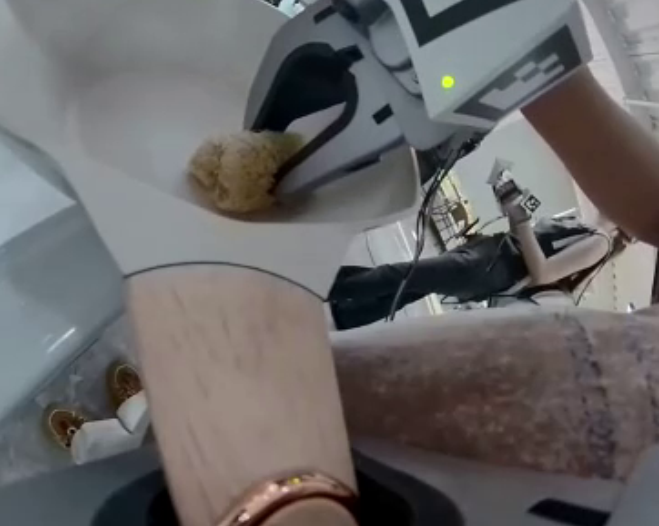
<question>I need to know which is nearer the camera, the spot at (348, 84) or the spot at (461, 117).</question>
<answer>spot at (461, 117)</answer>
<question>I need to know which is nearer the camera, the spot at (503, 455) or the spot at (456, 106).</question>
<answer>spot at (503, 455)</answer>
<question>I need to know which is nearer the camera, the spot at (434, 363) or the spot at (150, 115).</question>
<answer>spot at (434, 363)</answer>
